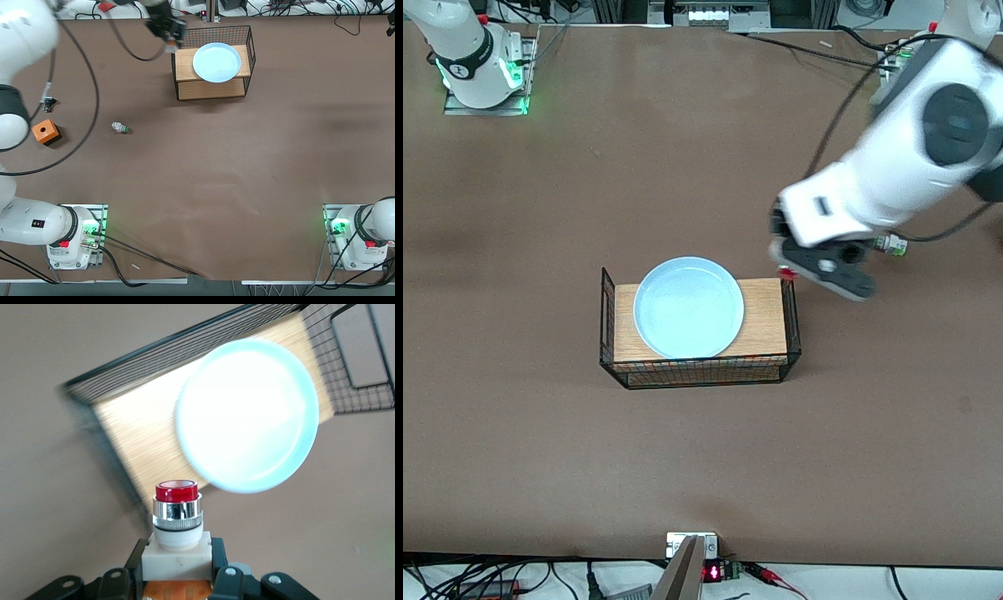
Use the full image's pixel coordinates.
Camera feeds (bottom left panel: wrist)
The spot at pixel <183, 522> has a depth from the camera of 136 millimeters.
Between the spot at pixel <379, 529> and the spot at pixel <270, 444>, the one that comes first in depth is the spot at pixel <270, 444>.
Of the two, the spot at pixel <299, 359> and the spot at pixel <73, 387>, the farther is the spot at pixel <299, 359>.
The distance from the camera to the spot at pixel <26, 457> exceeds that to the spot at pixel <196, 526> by 275 millimeters.
